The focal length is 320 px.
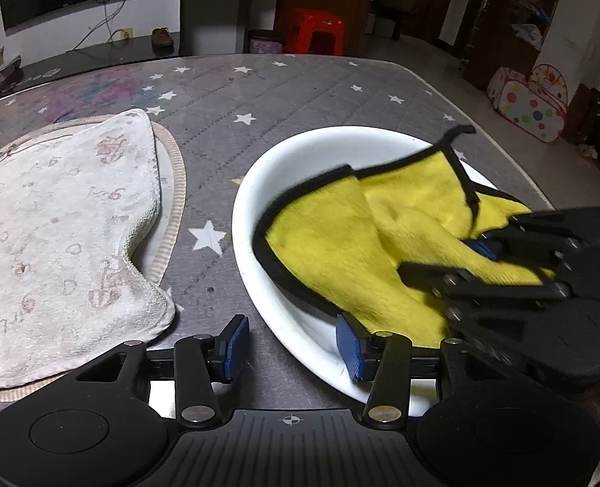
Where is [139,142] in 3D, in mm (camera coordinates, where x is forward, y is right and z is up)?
(269, -155, 99)

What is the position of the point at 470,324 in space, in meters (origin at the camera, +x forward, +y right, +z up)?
(0.131, 0.081, -0.038)

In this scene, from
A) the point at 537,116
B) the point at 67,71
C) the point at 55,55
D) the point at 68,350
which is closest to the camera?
the point at 68,350

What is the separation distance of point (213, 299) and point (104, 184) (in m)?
0.152

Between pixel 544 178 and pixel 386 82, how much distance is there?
2.207 meters

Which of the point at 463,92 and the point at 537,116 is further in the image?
the point at 463,92

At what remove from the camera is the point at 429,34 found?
3.634 metres

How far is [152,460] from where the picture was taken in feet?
0.142

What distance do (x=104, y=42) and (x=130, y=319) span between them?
2.318 m

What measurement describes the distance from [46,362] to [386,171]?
269mm

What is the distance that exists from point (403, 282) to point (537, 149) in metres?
2.970

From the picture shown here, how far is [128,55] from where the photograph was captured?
1.352 m

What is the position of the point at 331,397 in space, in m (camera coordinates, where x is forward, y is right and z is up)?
(0.153, 0.017, -0.081)

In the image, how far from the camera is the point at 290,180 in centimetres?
21.3

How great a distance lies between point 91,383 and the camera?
0.199ft

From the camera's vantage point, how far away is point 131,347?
0.087 metres

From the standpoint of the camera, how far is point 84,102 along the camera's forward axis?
317mm

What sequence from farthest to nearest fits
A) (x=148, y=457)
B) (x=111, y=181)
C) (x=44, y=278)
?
(x=111, y=181) → (x=44, y=278) → (x=148, y=457)

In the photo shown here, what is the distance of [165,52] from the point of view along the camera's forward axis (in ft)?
4.620

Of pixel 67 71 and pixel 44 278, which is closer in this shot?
pixel 44 278

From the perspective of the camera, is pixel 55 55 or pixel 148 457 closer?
pixel 148 457

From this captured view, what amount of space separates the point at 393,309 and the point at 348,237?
54 millimetres

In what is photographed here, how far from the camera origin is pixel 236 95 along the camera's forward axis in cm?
35.2
